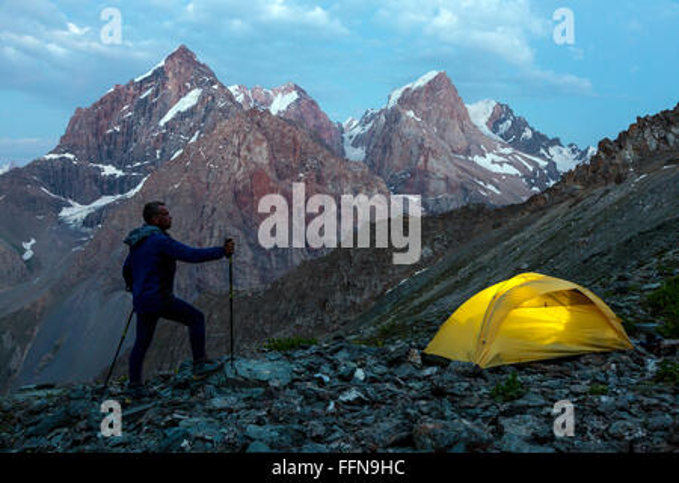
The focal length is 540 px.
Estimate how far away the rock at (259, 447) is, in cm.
588.7
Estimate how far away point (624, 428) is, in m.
5.844
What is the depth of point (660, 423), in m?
5.891
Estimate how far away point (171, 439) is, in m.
6.203
